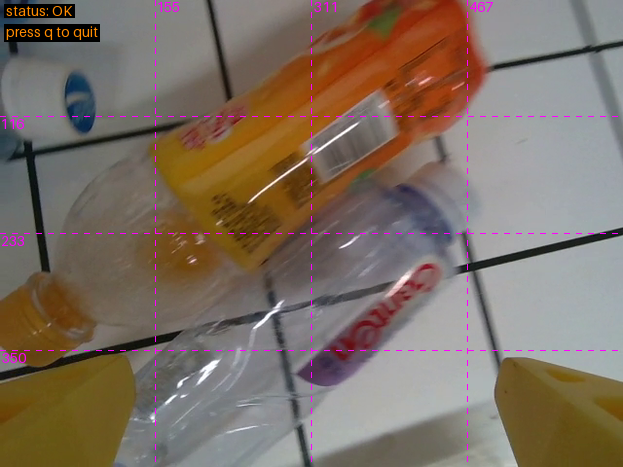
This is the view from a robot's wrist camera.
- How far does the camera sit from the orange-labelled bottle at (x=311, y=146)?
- 133 millimetres
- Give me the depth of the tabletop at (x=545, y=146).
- 200 millimetres
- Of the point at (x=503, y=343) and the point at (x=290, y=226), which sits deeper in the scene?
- the point at (x=503, y=343)
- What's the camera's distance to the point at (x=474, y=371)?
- 183 millimetres
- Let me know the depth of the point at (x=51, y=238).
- 180 millimetres
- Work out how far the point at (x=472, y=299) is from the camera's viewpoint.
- 187 millimetres
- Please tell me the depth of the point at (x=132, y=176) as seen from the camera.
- 128 millimetres
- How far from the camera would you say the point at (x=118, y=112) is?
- 189 millimetres
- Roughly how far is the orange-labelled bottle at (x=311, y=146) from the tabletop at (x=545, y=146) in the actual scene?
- 141 millimetres
